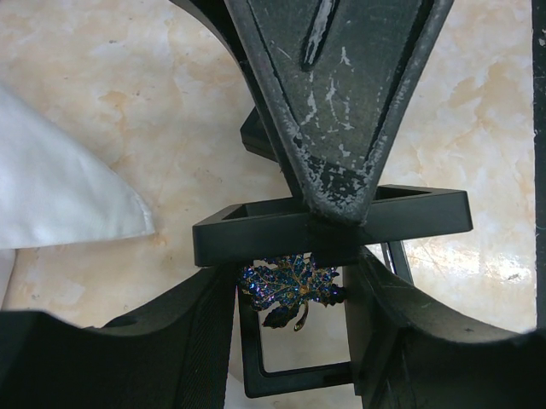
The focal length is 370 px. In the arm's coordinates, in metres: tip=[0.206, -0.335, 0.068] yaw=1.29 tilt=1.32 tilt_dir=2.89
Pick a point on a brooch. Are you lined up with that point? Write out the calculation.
Brooch: at (283, 280)
Going straight down, the gripper lands at: (296, 252)
Gap right in the image ≈ -0.003 m
Gap up in the image ≈ -0.014 m
Image right, in the arm's axes = (cos(yaw), sin(yaw)) = (cos(1.29), sin(1.29)) = (0.277, 0.961)
Image up, in the arm's axes = (-sin(yaw), cos(yaw)) = (-0.961, 0.277)
Move = gap right × image right + gap up × image up = -0.003 × (0.277, 0.961) + (-0.014) × (-0.961, 0.277) = (0.013, -0.007) m
Goal = tip + move = (0.206, -0.335) + (0.013, -0.007) = (0.219, -0.342) m
Distance to move = √(0.013² + (-0.007)²) = 0.015 m
Lined up (within 0.02 m)? 0.015 < 0.02, so yes
